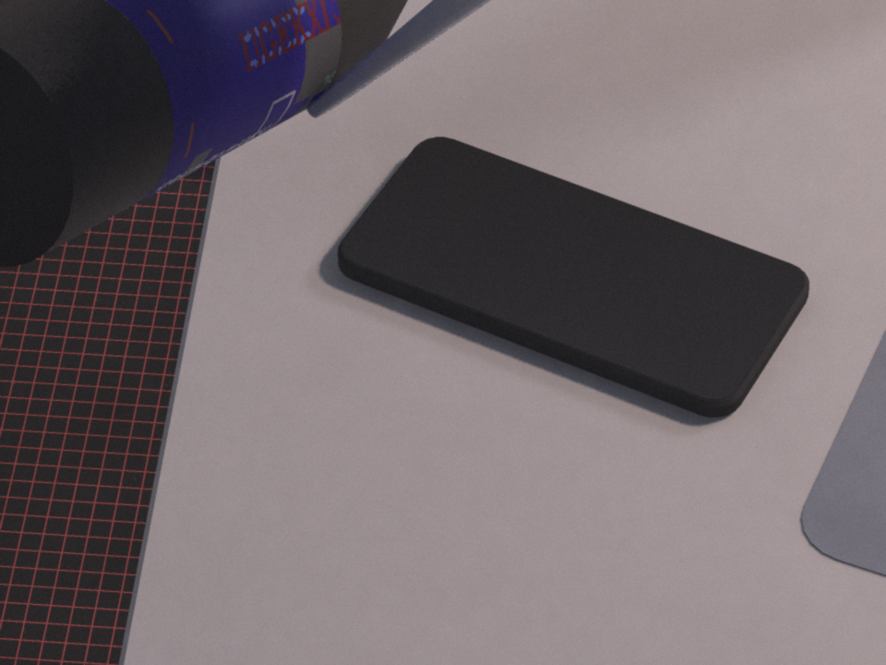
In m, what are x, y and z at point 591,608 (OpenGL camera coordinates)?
(0.047, -0.087, -1.047)

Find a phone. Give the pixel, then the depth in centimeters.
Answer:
[576,275], 113.6 centimeters

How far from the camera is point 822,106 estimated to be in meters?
1.205

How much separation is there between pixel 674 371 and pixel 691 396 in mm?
12

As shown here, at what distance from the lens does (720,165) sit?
118.4 centimetres

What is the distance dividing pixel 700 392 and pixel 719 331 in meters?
0.029

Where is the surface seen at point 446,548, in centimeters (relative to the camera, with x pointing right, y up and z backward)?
(0.1, -7.0, -106.4)

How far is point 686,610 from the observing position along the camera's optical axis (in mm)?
1047

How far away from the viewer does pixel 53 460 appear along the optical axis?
188.4 centimetres

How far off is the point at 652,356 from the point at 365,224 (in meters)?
0.116

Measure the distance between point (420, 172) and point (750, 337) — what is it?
0.453 ft

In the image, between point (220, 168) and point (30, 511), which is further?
point (30, 511)

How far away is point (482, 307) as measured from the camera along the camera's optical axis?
1126mm

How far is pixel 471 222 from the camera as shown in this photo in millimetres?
1154

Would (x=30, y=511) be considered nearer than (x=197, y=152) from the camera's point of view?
No

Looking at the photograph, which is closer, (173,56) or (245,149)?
(173,56)

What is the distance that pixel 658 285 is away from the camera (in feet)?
3.715

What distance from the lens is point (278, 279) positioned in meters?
1.147
